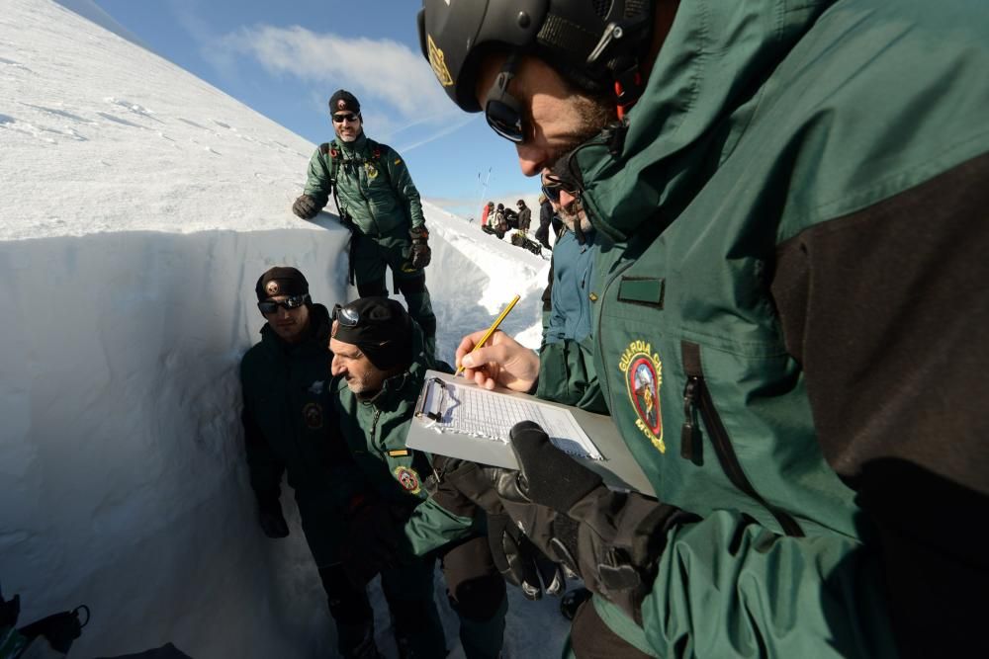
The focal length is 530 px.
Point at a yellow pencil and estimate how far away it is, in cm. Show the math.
Position in the image: (491, 329)
Opposite edges: (454, 375), (517, 295)
Size in pixels = √((517 − 454)² + (375 − 295)²) = 102 px
Actual size ≈ 14.3 cm
Depth = focal length × actual size ÷ size in pixels = 530 × 14.3 ÷ 102 = 74.3 cm
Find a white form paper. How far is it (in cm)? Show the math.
Position in the image: (501, 416)
Opposite edges: (426, 398), (600, 453)
Size in pixels = √((600 − 426)² + (453 − 398)²) = 182 px
Actual size ≈ 19.9 cm
Depth = focal length × actual size ÷ size in pixels = 530 × 19.9 ÷ 182 = 58.0 cm
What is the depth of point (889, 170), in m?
0.254
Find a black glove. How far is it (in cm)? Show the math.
Position in the image: (500, 527)
Opposite edges: (436, 455), (553, 594)
Size in pixels = √((553 − 436)² + (594 − 455)²) = 182 px
Actual size ≈ 23.6 cm
Depth = focal length × actual size ÷ size in pixels = 530 × 23.6 ÷ 182 = 68.7 cm
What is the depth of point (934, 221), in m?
0.242
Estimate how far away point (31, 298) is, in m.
0.733
